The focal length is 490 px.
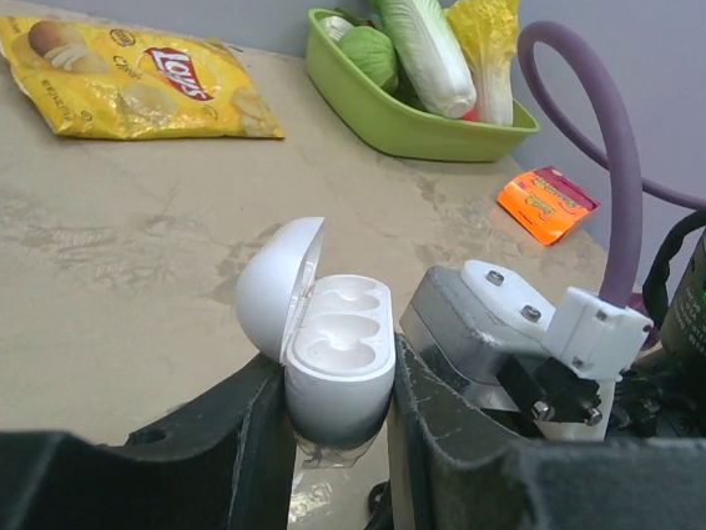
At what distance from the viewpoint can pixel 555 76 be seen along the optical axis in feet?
2.640

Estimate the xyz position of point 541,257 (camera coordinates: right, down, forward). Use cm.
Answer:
(24.9, -1.0, 63.0)

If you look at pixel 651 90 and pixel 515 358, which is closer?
pixel 515 358

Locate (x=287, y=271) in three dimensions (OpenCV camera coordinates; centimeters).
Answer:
(-1.5, 0.1, 10.9)

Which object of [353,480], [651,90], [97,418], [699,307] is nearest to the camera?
[699,307]

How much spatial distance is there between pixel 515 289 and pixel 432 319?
0.030m

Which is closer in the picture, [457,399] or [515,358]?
[457,399]

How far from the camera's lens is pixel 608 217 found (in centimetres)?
75.3

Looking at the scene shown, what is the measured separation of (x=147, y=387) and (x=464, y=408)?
259 mm

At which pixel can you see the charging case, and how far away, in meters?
(334,354), 0.106 meters

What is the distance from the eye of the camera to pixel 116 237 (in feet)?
1.195

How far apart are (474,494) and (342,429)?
6.7 cm

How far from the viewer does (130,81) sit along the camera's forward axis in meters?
0.459

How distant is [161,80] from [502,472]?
0.534 metres

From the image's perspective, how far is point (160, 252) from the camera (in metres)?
0.371

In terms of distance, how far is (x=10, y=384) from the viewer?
0.873 ft

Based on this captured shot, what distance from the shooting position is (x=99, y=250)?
1.147 ft

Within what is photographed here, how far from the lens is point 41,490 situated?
33 millimetres
